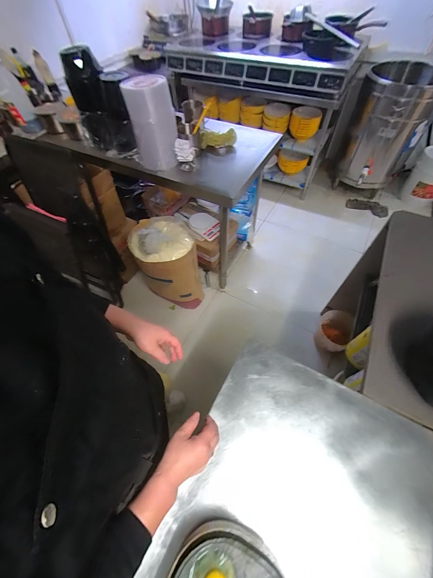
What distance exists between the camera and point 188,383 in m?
1.258

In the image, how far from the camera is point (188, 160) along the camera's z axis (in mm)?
1015

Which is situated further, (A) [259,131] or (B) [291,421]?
(A) [259,131]

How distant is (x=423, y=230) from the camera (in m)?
0.874

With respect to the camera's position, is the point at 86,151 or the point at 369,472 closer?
the point at 369,472

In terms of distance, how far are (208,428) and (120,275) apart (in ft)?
3.791

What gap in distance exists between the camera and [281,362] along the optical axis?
0.570m

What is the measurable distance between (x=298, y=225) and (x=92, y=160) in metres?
1.541

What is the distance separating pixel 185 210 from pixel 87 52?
2.635 feet

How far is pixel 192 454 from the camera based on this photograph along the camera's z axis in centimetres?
38.5

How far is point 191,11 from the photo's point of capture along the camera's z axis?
5.941ft

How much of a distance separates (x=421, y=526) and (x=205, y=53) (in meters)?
2.474

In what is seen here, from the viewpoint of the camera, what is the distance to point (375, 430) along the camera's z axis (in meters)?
0.488

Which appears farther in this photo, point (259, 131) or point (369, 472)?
point (259, 131)

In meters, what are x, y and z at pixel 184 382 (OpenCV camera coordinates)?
(-0.172, 0.505, 1.267)

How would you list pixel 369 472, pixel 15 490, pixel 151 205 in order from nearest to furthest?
pixel 15 490
pixel 369 472
pixel 151 205

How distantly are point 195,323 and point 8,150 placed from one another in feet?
4.314

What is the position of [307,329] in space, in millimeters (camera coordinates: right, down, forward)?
(561, 249, 1439)

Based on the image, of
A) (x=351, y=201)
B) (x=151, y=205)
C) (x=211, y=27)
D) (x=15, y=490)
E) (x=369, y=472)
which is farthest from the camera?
(x=351, y=201)

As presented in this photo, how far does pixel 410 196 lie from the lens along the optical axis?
2146 millimetres

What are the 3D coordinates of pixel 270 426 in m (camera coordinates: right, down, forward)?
(0.117, 0.295, 0.502)

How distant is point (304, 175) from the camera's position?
216.7 cm

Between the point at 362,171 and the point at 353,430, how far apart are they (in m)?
2.116
